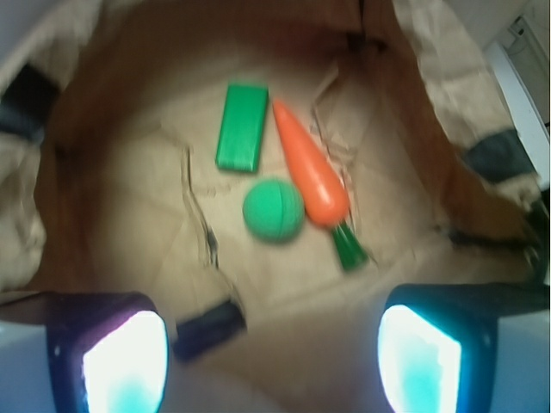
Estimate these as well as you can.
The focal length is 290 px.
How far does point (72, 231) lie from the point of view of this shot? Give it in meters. Around 0.197 m.
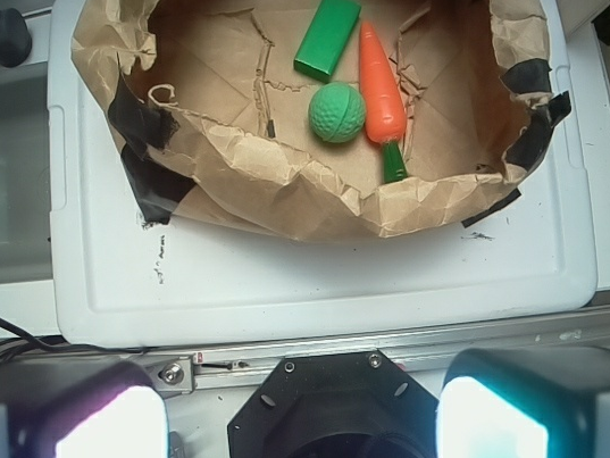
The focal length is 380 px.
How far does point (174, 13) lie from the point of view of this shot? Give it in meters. Around 0.279 m.
